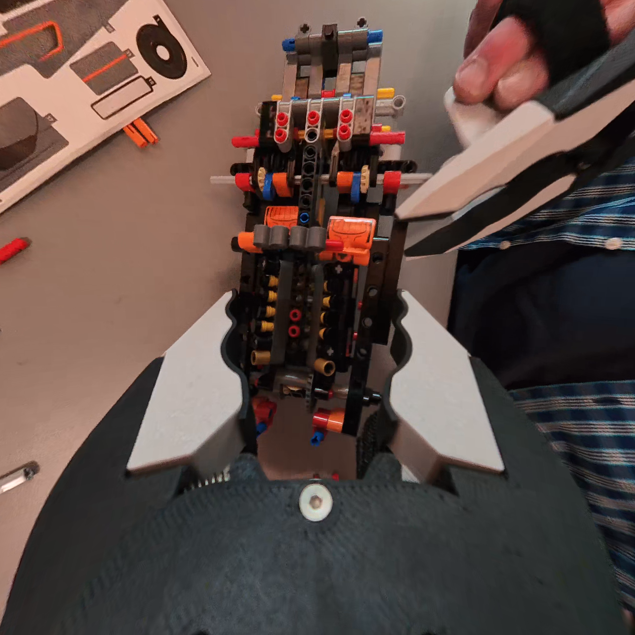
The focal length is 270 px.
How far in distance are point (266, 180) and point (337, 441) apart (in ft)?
0.613

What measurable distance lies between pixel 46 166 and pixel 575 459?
0.396 m

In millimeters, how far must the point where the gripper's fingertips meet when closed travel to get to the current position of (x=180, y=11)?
179

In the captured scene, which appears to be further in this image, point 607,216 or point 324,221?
point 607,216

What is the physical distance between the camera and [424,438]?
64mm

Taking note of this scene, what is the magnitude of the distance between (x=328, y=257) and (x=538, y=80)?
4.85 inches

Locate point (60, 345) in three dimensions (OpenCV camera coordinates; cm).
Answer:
(-13.1, 1.4, 13.6)

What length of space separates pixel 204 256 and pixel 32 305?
3.30 inches

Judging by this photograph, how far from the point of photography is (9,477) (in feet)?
0.411

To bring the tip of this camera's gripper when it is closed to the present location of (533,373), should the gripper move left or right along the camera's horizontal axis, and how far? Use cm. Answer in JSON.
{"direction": "right", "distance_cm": 19.2}

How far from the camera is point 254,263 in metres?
0.138

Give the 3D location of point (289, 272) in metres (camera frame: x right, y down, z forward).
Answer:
(-0.014, -0.022, 0.133)

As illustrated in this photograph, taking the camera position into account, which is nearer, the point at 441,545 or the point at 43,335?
the point at 441,545

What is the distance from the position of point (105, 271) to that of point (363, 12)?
0.263 metres

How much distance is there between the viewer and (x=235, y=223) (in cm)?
17.0

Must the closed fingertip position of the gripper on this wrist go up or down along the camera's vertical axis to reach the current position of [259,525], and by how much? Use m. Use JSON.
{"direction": "down", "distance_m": 0.052}

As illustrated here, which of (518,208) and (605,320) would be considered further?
(605,320)

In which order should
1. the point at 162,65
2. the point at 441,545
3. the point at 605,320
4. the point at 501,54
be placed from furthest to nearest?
the point at 605,320, the point at 162,65, the point at 501,54, the point at 441,545

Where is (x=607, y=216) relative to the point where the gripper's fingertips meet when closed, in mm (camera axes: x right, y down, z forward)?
(252, -72, 80)

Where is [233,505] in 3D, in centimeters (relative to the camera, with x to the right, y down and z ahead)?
(-1.5, 3.4, 4.9)

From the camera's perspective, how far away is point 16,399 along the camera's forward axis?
0.130 metres

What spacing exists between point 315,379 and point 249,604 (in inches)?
3.92

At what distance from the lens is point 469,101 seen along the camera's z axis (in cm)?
12.9

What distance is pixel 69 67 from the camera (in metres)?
0.129

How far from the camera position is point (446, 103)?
0.453ft

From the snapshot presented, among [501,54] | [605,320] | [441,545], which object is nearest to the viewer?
[441,545]

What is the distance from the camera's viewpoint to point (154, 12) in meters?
0.142
